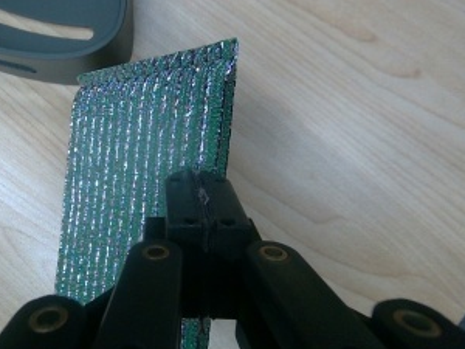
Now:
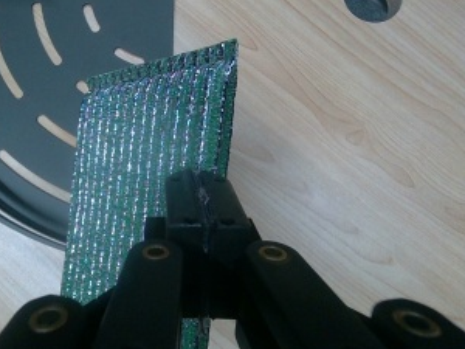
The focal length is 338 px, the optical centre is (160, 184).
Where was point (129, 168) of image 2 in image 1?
moved
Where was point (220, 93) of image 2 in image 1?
moved
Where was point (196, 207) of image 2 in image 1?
on the gripper
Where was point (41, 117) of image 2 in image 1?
out of view
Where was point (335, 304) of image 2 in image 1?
on the gripper
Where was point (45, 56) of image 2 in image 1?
out of view
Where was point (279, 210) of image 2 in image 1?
[274, 18]
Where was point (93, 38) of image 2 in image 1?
out of view
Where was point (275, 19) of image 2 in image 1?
out of view
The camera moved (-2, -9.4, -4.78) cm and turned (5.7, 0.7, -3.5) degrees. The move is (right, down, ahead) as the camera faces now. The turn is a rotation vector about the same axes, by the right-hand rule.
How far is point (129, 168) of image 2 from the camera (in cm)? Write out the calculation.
Same point in image 1: it moved, so can't triangulate
Depth by eye ≈ 16.2 cm
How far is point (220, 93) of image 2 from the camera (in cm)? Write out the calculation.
Same point in image 1: it moved, so can't triangulate
Depth by eye ≈ 11.9 cm
